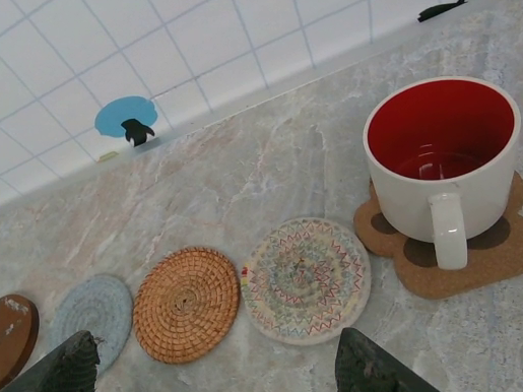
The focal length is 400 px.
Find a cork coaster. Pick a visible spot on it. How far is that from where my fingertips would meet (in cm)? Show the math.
Where the fingertips would meet: at (216, 352), depth ≈ 9.5 cm
Cork coaster: at (187, 300), depth ≈ 35.4 cm
Forward = object depth − fingertip depth = 35.4 − 9.5 = 25.9 cm
Right of the fingertips ≈ -2.0 cm
Down from the fingertips ≈ 4.8 cm
Distance = √(forward² + right² + down²) = √(25.9² + (-2.0)² + 4.8²) = 26.4 cm
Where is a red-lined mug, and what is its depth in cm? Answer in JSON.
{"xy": [440, 139], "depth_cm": 29.4}
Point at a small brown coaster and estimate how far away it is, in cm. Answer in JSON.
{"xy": [2, 337], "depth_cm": 42.9}
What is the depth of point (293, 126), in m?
0.418
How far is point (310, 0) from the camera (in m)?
0.423
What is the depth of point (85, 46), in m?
0.452
